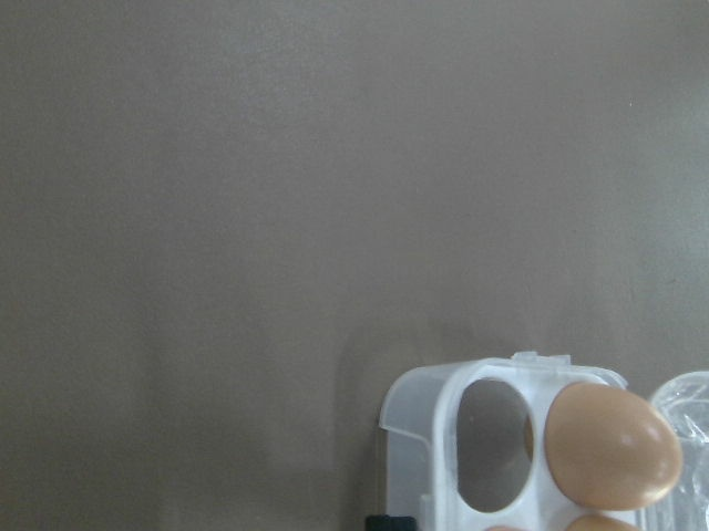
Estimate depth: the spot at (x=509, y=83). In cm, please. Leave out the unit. 26.2
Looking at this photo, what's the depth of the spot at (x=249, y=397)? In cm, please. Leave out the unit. 16.0
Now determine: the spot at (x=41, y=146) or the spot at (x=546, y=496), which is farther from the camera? spot at (x=546, y=496)
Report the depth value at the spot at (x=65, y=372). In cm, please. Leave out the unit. 13.5
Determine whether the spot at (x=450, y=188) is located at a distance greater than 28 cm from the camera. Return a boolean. false
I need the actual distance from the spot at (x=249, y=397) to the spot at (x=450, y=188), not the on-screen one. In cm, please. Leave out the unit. 12.4
